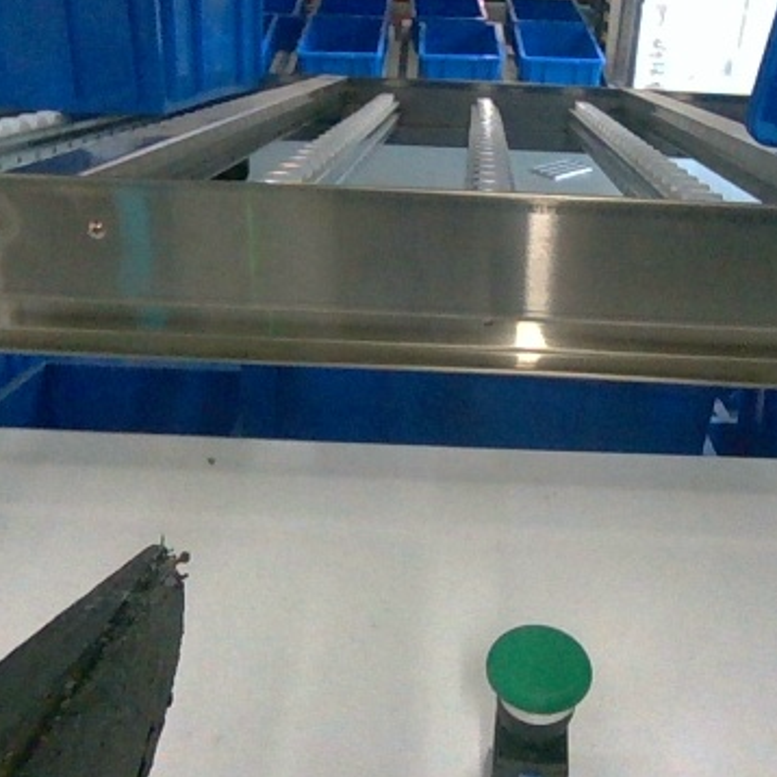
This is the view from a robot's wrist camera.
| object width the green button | 37 mm |
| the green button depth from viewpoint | 310 mm |
